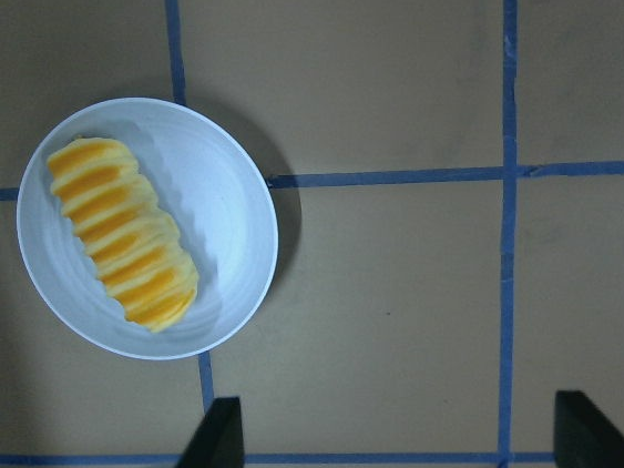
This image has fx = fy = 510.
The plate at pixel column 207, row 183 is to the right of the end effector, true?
nope
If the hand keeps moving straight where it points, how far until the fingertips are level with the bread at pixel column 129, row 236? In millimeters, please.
It's 206 mm.
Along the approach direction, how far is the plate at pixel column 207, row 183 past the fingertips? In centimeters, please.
Roughly 23.9 cm ahead of the tips.
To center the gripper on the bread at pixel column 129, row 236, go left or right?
For the bread at pixel column 129, row 236, it's left.
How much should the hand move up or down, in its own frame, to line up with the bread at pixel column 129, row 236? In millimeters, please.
Go 25 mm up.
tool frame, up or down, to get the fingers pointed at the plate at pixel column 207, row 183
Shift up.
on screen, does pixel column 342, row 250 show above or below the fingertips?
Pixel column 342, row 250 appears above the fingertips in the 2D image.
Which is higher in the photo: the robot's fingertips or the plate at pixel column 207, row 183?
In the photo, the plate at pixel column 207, row 183 appears higher than the robot's fingertips.
